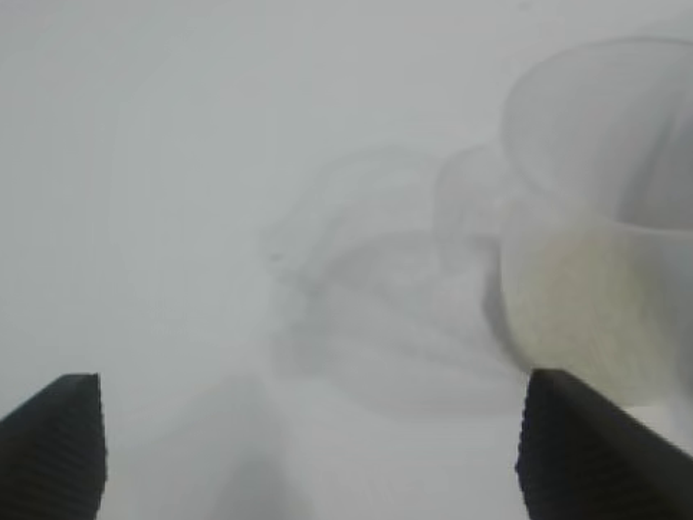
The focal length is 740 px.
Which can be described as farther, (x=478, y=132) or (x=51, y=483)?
(x=478, y=132)

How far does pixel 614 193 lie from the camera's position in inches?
10.56

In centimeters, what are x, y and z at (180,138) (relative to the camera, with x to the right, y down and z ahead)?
(-7.3, -5.4, 32.5)

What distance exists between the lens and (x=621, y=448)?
0.094 meters

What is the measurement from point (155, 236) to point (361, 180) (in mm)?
84

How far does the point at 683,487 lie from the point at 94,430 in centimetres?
8.3

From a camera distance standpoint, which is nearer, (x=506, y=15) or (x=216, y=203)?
(x=216, y=203)

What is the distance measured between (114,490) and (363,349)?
8.7 centimetres

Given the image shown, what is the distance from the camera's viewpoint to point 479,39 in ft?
1.156

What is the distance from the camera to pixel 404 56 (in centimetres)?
34.9

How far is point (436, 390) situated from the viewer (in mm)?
231

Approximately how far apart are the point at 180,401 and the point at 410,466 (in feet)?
0.249

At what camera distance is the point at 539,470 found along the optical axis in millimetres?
117

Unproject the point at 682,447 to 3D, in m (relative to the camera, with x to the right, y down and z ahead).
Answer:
(0.092, 0.052, 0.210)

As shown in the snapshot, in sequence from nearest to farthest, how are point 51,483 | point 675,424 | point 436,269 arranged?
point 51,483
point 675,424
point 436,269

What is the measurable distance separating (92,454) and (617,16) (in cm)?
32.4

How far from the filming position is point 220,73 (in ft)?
1.165

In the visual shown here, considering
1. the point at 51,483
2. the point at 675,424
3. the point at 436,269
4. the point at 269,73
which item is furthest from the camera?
the point at 269,73

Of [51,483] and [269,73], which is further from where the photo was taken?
[269,73]

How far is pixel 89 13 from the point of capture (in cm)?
40.6

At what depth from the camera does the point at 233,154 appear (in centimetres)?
31.5

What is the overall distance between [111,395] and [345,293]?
85 mm

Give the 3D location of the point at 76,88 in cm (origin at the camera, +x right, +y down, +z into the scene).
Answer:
(-13.2, -8.4, 36.0)
